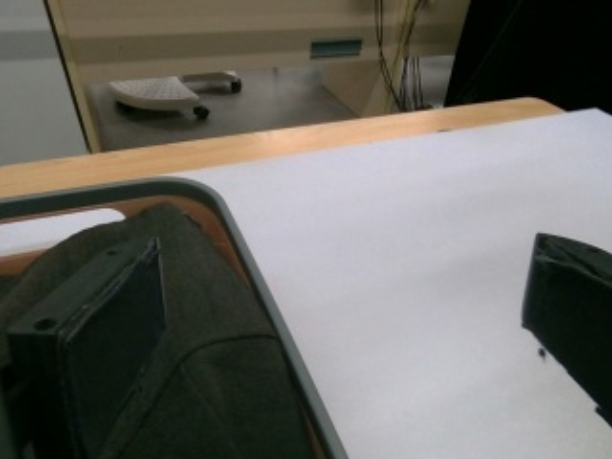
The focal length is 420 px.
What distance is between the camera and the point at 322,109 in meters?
1.991

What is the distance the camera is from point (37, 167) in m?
0.434

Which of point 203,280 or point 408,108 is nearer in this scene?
point 203,280

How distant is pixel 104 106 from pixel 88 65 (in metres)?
0.662

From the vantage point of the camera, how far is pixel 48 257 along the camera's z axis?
0.653 ft

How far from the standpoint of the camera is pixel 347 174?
433 millimetres

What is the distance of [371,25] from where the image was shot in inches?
59.84

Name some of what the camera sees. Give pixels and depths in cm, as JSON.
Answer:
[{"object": "cloth", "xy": [180, 316], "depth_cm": 16.4}]

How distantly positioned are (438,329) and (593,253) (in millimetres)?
222

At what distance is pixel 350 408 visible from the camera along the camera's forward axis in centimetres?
24.1

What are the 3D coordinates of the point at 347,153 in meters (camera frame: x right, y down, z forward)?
(0.046, -0.084, 0.465)

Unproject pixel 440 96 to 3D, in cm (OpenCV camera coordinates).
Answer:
(66.8, -65.9, 206.3)

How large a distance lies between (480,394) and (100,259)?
24.7 cm

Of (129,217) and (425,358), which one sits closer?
(129,217)

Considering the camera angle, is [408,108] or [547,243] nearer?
[547,243]

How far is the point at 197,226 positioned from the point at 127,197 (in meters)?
0.050

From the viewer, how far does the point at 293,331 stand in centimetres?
27.8

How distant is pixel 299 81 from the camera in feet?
7.413
